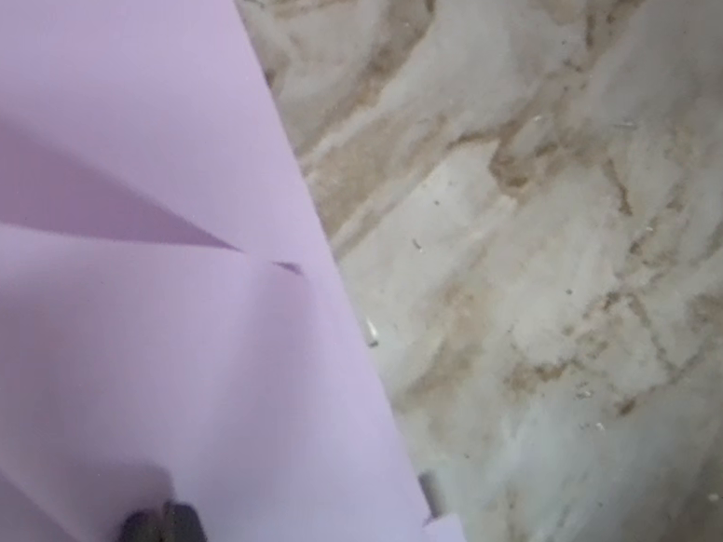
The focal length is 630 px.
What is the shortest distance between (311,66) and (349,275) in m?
0.032

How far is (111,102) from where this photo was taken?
82 millimetres

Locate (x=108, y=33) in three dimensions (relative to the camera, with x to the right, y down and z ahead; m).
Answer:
(-0.035, -0.031, 0.081)

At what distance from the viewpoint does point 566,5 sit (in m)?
0.121

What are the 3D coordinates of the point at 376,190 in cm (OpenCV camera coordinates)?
(0.1, -1.2, 10.8)

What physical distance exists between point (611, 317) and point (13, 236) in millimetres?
106

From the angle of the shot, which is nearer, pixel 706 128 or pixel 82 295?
pixel 82 295

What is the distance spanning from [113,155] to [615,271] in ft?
0.305

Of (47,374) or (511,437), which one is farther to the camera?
(511,437)

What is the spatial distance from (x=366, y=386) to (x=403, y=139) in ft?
0.125

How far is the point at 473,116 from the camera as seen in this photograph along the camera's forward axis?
0.115 meters

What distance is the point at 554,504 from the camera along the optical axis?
13.4 cm

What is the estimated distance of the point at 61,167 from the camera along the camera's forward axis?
0.262 feet

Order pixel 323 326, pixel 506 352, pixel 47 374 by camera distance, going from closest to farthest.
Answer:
pixel 47 374
pixel 323 326
pixel 506 352

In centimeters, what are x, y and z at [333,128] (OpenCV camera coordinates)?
(-0.5, -2.1, 10.2)

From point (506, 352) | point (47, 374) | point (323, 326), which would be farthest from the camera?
point (506, 352)

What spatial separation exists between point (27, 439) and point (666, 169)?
0.120m

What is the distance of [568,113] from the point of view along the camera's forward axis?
12.4cm

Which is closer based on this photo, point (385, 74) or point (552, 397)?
point (385, 74)

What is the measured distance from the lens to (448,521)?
12.3 cm

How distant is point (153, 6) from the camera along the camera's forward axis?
0.274 feet

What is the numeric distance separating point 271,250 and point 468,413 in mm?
46

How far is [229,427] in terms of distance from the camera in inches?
3.85
